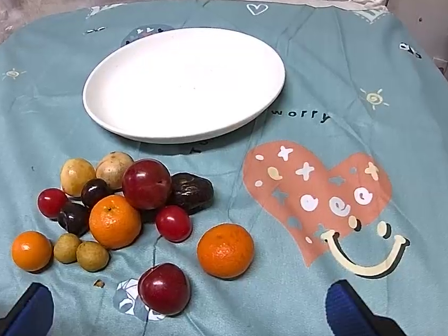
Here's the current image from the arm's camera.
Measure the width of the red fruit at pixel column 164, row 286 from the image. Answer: 39 mm
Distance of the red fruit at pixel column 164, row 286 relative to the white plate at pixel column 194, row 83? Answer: 285 mm
